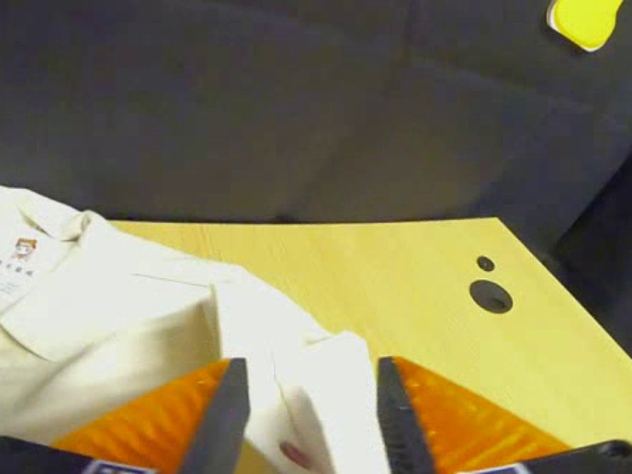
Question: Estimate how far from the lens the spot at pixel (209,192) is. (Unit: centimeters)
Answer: 38.3 cm

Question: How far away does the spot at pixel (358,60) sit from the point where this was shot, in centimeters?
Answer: 29.8 cm

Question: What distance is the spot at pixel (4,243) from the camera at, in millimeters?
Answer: 300 mm

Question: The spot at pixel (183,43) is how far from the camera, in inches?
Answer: 9.8 in

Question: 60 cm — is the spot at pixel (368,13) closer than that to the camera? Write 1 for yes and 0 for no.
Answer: 1

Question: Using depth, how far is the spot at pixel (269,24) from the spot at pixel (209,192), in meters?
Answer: 0.179 m

